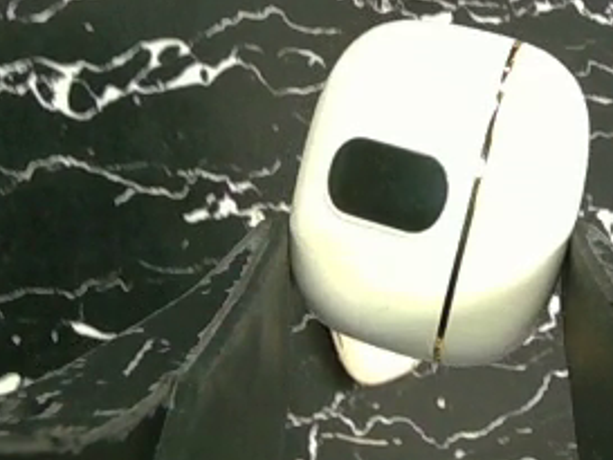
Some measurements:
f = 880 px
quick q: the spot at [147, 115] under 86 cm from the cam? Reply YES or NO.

YES

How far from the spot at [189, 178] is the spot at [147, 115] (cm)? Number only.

3.5

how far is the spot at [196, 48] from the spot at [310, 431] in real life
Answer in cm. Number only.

19.1

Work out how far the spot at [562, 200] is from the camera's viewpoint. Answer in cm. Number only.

13.0

